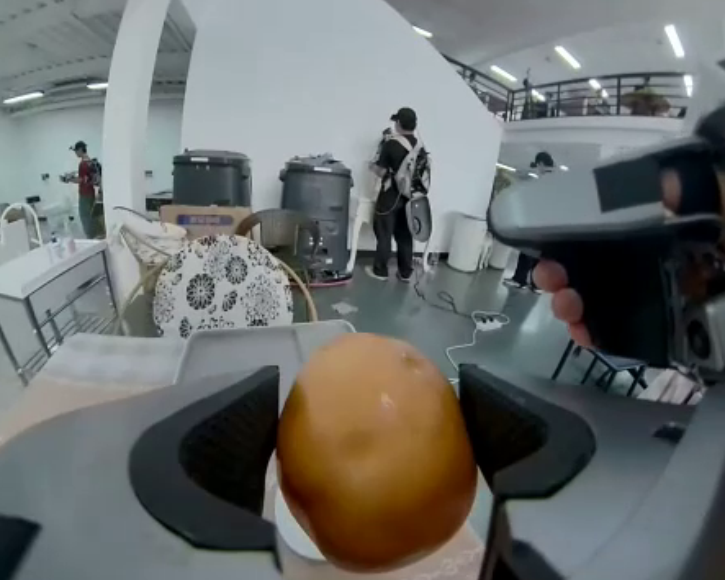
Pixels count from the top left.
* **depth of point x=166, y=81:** 8.8ft
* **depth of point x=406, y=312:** 6.4ft
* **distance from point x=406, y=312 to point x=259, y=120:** 7.3ft
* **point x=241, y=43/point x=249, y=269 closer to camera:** Point x=249, y=269
